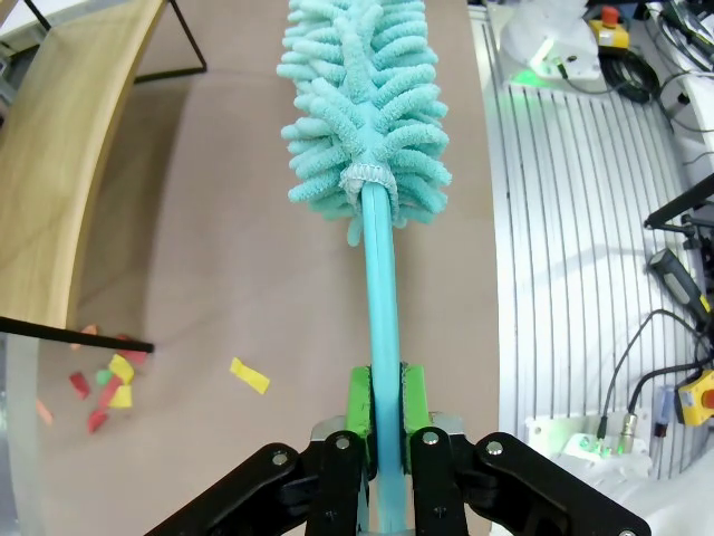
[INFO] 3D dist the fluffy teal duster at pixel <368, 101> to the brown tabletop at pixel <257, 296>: 32.7 cm
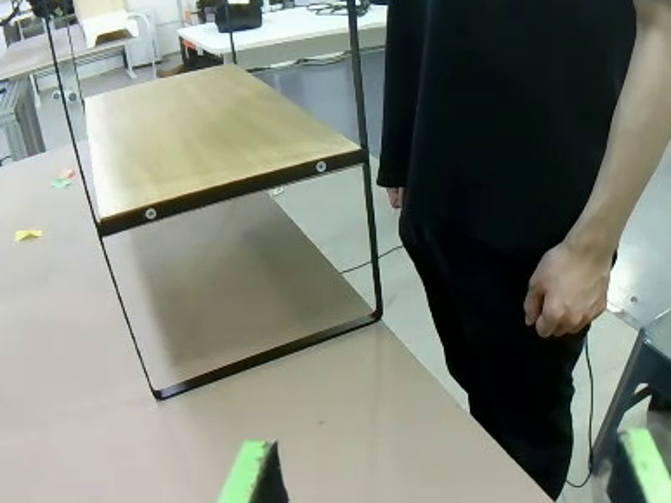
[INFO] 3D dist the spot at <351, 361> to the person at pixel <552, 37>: 33.8 cm
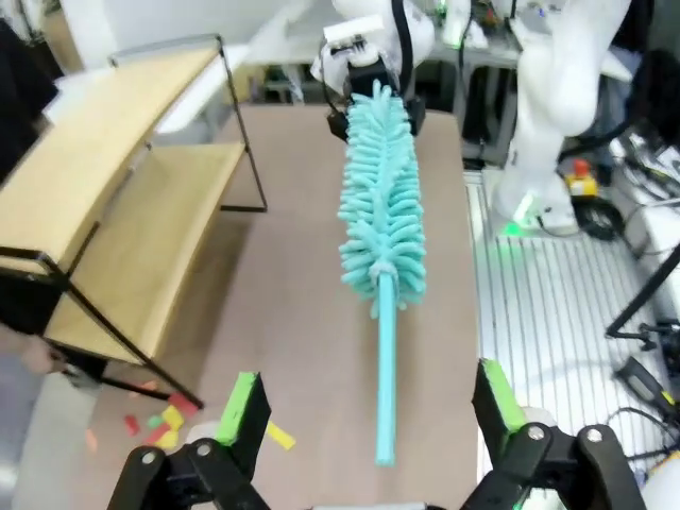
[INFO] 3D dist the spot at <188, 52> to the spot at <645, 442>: 105.6 cm
